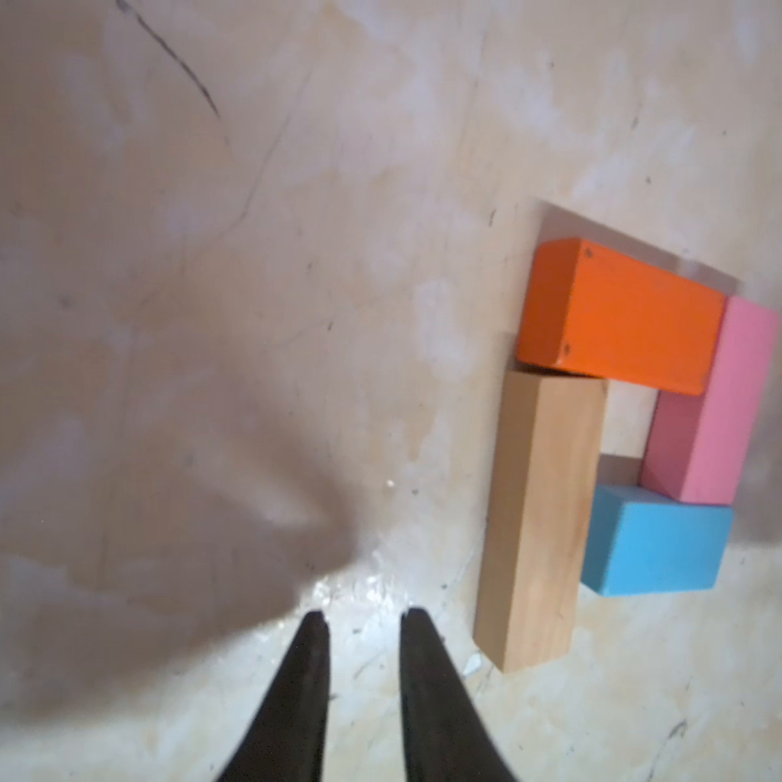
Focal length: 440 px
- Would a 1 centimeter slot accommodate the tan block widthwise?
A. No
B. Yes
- A. No
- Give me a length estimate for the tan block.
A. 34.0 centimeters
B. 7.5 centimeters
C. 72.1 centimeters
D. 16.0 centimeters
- B. 7.5 centimeters
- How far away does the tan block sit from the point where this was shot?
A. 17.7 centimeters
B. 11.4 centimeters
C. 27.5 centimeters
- B. 11.4 centimeters
